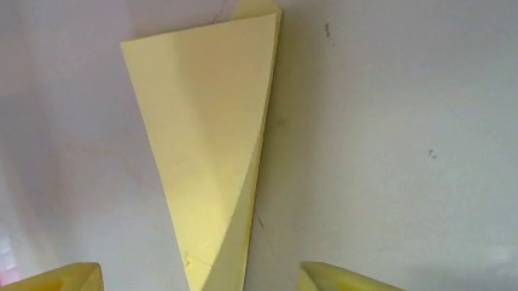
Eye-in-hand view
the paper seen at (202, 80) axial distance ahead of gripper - 91 mm
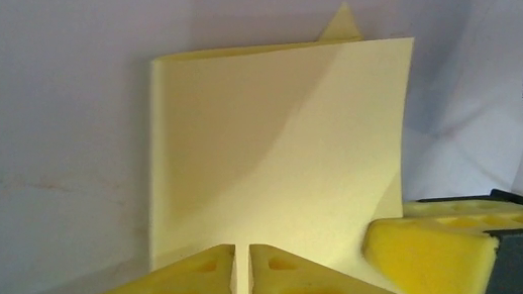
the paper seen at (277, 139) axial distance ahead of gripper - 25 mm
